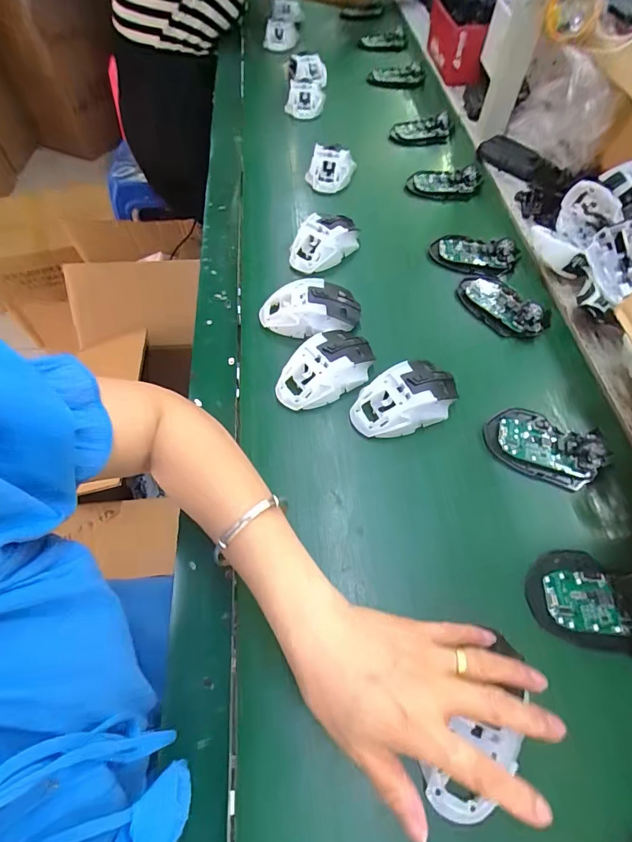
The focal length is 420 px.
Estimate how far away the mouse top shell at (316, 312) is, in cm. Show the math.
Endpoints: (259, 321), (358, 303)
Actual size ≈ 11.7 cm
Apparent size = √((358 - 259)² + (321 - 303)²) = 101 px
Distance = focal length × actual size / apparent size = 420 × 11.7 / 101 = 48.7 cm
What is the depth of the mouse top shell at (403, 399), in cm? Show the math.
Endpoints: (350, 421), (454, 378)
Actual size ≈ 11.4 cm
Apparent size = √((454 - 350)² + (421 - 378)²) = 113 px
Distance = focal length × actual size / apparent size = 420 × 11.4 / 113 = 42.4 cm
